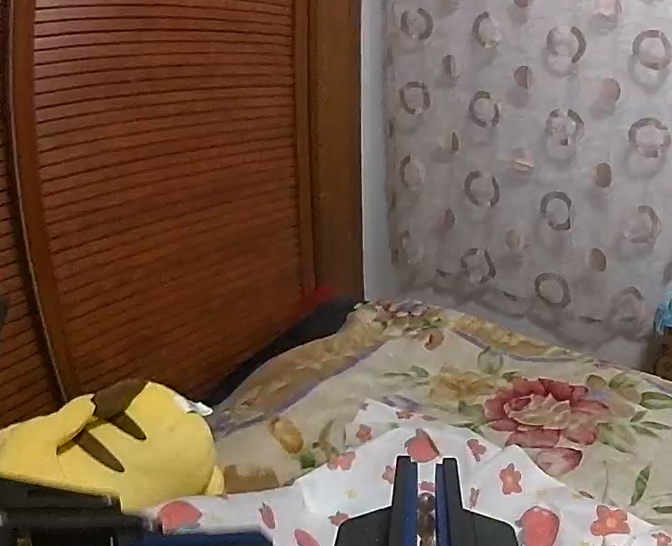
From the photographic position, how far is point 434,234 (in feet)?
7.421

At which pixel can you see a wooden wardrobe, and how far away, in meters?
(42,111), 0.780 meters

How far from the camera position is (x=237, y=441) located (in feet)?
3.029

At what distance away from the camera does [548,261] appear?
1959 mm

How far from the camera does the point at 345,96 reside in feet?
6.934

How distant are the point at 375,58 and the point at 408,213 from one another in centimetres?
71.7

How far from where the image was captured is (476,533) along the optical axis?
8.4 centimetres

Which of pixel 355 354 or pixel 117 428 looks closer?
pixel 117 428

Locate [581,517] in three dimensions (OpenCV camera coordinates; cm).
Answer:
(37.6, 37.8, 69.3)

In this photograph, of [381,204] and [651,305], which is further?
[381,204]

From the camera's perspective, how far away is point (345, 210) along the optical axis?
2.239 metres

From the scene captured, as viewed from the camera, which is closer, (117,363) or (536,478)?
(536,478)

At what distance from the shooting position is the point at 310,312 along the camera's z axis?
1413 mm

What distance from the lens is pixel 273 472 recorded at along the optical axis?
0.870m

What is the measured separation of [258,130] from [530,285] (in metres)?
1.332

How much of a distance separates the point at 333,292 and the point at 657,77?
53.05 inches

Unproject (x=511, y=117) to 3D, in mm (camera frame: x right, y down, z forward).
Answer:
(653, -618, 1907)

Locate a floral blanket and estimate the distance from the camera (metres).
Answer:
[558,401], 1.075 metres

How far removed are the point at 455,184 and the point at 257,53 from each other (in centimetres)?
121.4
